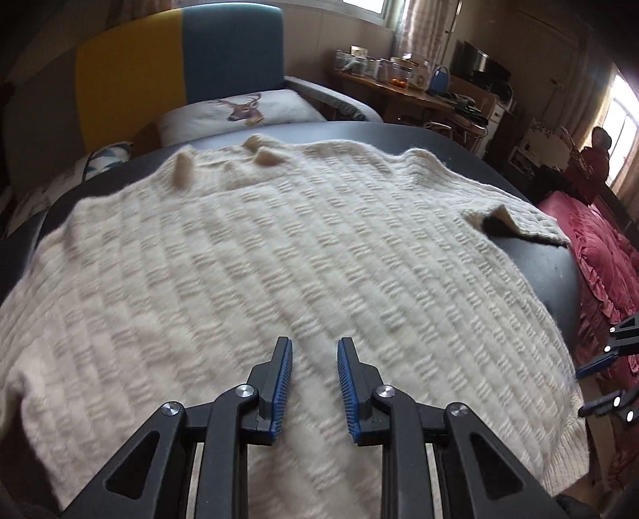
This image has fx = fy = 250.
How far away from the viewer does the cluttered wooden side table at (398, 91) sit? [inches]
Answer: 30.4
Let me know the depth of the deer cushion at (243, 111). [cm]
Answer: 55.9
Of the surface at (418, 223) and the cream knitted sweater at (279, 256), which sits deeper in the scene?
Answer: surface at (418, 223)
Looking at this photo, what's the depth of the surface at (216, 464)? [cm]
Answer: 4.6
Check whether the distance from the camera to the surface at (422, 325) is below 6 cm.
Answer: no
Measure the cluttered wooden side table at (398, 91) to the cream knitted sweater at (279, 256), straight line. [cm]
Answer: 105.0
